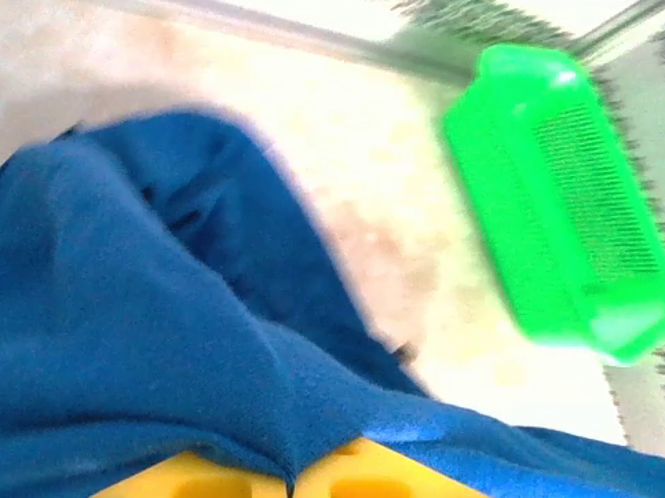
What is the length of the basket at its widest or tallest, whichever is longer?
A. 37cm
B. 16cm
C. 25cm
A
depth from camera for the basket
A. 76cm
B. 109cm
A
